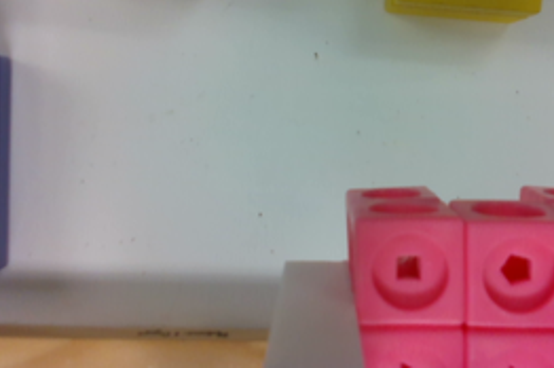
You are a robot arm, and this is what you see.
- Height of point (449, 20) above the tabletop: 0.0 cm.
